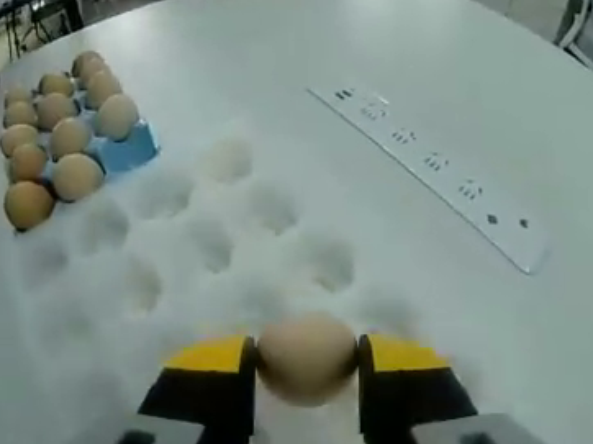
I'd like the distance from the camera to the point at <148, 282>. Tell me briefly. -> 18.8 cm, roughly.
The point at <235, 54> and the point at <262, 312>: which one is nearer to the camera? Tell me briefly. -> Going with the point at <262, 312>.
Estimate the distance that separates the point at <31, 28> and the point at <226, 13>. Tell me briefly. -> It comes to 314.8 cm.
